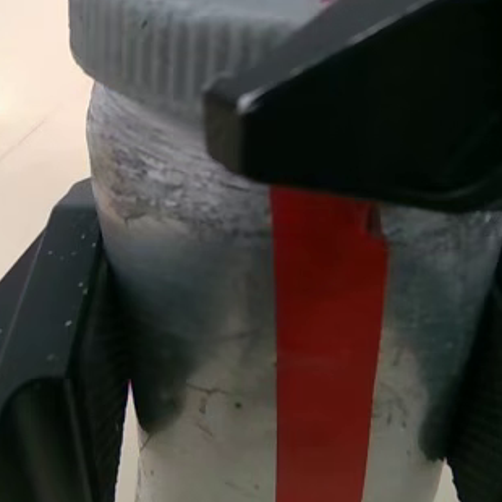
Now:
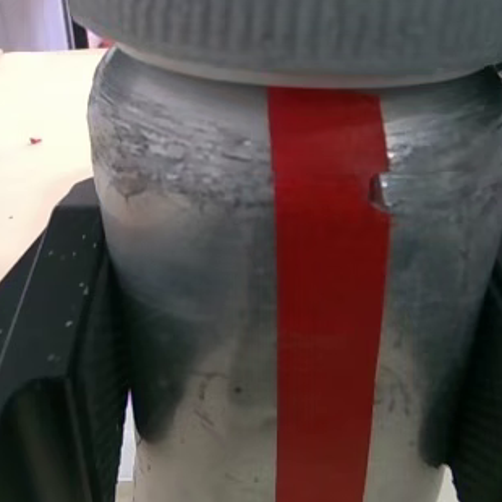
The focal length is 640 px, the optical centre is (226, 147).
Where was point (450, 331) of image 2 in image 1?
on the gripper
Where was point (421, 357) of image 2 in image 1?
on the gripper
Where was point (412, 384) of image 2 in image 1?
on the gripper
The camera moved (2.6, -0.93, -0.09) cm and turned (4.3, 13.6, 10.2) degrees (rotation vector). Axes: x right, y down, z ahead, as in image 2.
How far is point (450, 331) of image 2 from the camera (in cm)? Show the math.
Match in image 1: it moves with the camera, so can't triangulate
Depth ~ 6.5 cm
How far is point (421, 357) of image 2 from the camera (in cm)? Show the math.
Match in image 1: it moves with the camera, so can't triangulate
Depth ~ 6.5 cm
